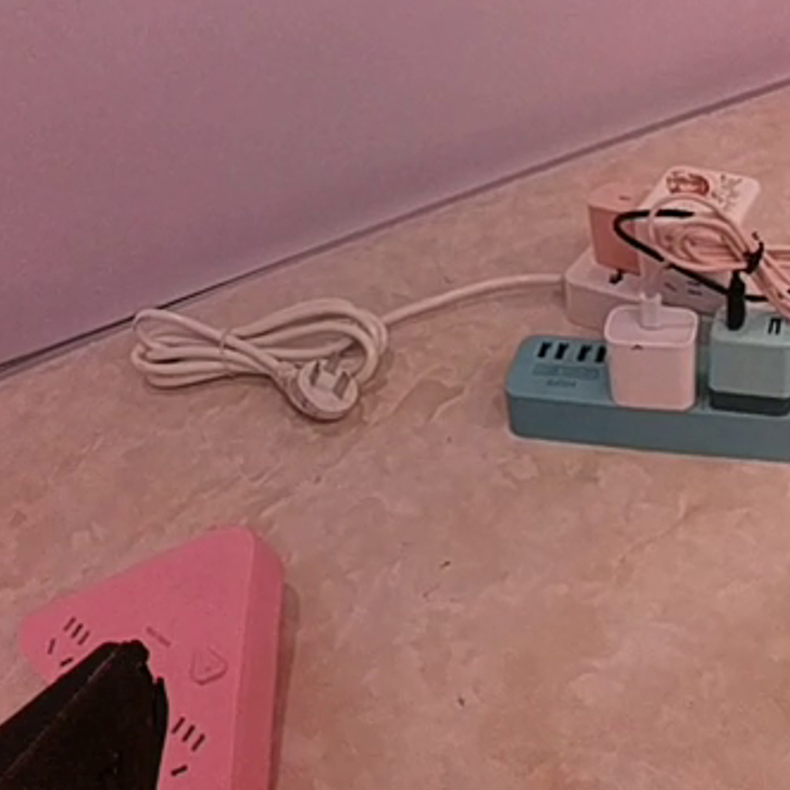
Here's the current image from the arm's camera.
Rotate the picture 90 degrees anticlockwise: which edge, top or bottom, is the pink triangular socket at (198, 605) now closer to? Bottom.
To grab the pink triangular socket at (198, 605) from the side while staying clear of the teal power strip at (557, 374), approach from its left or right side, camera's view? Left.
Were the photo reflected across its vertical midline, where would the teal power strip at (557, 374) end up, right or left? Left.
